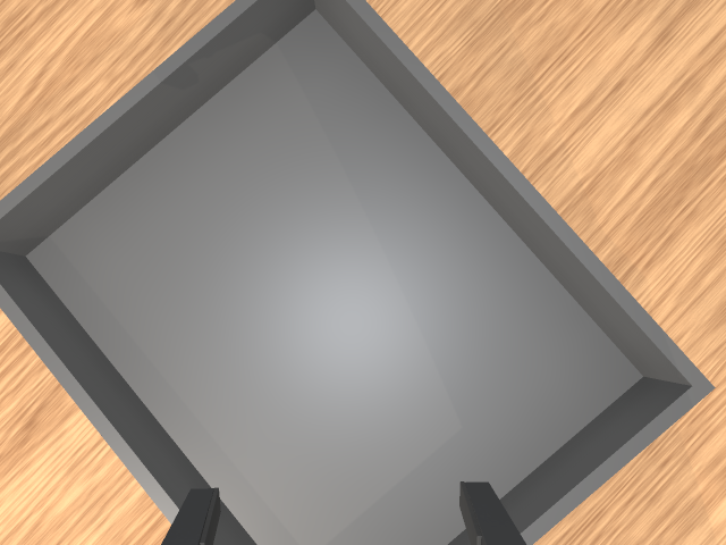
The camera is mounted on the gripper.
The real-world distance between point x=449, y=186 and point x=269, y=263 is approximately 4 inches.
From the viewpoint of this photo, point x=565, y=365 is 16 inches away.
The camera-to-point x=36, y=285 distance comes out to 15 inches.
